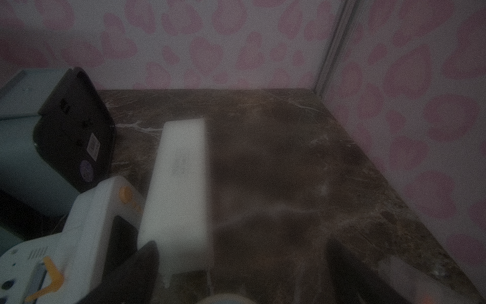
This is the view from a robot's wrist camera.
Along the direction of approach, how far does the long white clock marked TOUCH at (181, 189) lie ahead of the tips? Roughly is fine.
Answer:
roughly 5 centimetres
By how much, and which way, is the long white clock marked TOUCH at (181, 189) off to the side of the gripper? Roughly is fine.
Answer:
left by 5 centimetres
